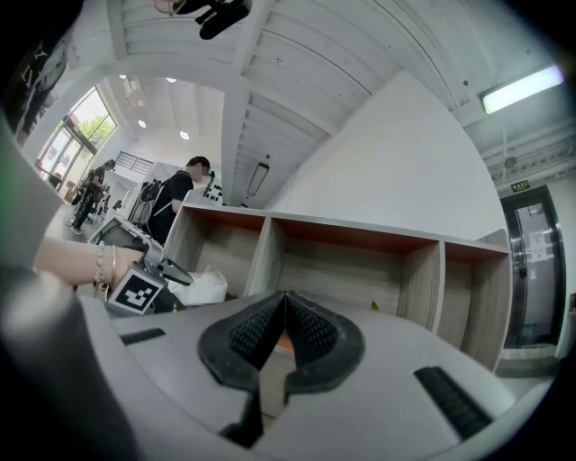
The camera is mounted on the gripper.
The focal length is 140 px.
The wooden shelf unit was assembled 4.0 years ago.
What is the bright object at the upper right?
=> A ceiling light
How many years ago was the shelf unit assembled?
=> The shelf unit was assembled 4.0 years ago.
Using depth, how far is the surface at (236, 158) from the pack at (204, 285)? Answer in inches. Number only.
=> 103.1
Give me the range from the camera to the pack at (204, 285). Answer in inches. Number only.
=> 9.2
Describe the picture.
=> A wide-angle view over a black two-fingered gripper shows an open wooden shelf unit in a white room, with a hand holding a device at the left and people in the background.
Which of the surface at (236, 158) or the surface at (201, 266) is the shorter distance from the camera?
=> surface at (201, 266)
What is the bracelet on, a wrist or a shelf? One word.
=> Wrist
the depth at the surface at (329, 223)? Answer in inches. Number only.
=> 8.5
